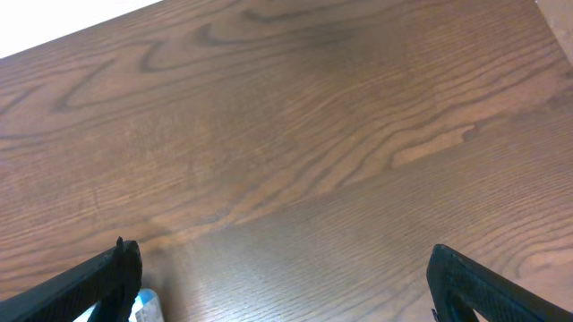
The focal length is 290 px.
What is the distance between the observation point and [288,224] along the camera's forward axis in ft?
1.244

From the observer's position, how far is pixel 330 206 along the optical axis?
38.0 centimetres

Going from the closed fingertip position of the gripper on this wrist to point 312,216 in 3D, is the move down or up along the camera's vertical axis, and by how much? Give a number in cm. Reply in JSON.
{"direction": "down", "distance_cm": 3.8}

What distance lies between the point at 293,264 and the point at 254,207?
88 millimetres

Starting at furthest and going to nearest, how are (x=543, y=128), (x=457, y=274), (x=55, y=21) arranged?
(x=55, y=21) → (x=543, y=128) → (x=457, y=274)

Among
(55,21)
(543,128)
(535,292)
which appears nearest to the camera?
(535,292)

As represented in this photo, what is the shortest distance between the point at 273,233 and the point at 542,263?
0.337 meters

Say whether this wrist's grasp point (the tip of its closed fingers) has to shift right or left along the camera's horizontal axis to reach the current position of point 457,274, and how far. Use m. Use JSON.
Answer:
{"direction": "right", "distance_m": 0.047}

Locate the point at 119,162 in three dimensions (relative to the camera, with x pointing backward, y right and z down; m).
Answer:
(-0.402, -0.229, 0.004)

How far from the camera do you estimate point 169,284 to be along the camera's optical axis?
376mm

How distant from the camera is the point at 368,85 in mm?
399

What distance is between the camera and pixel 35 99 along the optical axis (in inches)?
16.56

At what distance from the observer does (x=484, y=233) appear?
0.366 meters

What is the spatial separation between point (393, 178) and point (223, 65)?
0.282m

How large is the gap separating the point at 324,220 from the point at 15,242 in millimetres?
421

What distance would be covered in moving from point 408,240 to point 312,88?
23.7 cm

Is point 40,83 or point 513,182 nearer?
point 513,182

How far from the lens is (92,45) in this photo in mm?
429

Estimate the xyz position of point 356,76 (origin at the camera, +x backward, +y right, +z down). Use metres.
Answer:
(-0.402, 0.101, -0.116)

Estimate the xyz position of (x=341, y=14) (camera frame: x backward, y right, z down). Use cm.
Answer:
(-41.6, 8.3, -20.9)

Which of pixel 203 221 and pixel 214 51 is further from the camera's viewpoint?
pixel 214 51

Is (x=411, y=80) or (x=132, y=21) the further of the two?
(x=132, y=21)

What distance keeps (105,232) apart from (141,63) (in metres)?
0.244

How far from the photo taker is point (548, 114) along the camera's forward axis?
38.3 cm

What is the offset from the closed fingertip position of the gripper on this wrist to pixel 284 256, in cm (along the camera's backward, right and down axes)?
(-27.9, 0.1, 9.0)

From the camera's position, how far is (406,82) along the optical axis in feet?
1.305

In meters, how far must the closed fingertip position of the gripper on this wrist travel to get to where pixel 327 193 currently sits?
0.293
